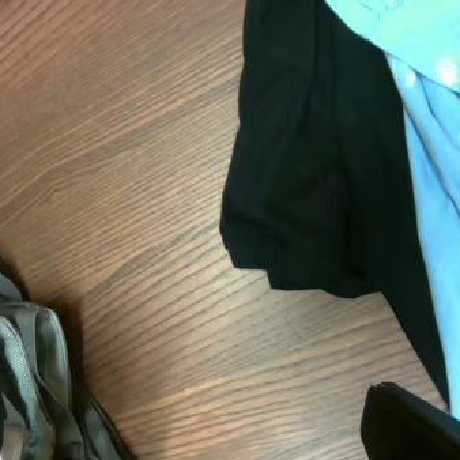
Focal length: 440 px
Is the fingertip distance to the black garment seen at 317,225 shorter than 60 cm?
yes
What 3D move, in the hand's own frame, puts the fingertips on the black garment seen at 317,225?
9.4 cm right, 4.7 cm down and 21.8 cm forward
